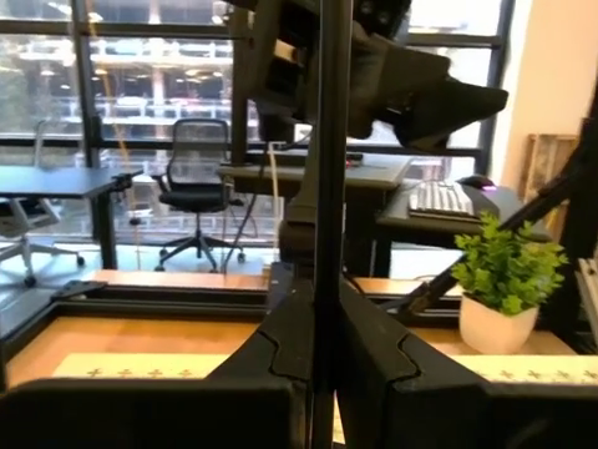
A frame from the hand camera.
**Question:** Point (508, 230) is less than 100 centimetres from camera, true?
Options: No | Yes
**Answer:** Yes

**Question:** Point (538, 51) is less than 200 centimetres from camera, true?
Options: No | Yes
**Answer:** No

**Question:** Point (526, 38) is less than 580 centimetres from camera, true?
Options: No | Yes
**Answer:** Yes

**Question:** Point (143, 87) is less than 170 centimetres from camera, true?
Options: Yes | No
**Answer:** No

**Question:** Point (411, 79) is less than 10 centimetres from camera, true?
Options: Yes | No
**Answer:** No

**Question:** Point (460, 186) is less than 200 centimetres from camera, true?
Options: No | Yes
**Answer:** Yes

